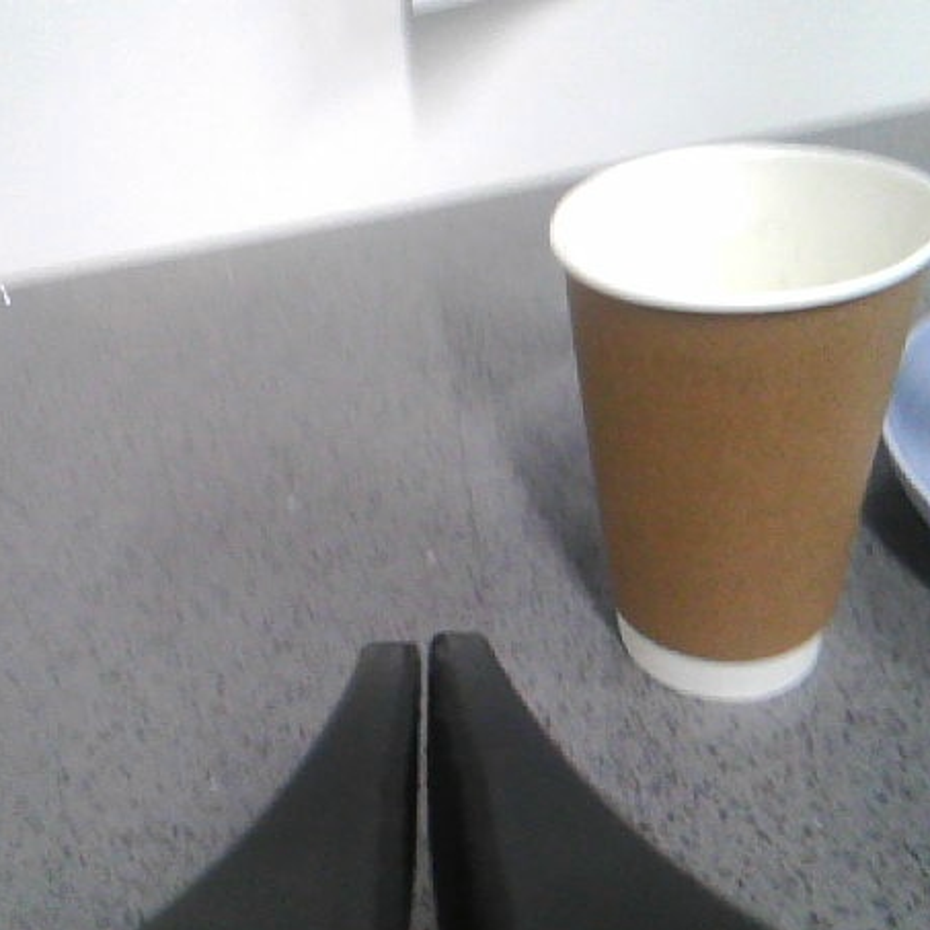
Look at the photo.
Q: How broad is the cup (metres)? Leave out the unit.
A: 0.072
Q: How far does the camera sit from the cup (metres)? Leave out the unit.
A: 0.222
Q: How long would the cup be if I held it up to a ruler (metres)? Leave out the unit.
A: 0.146
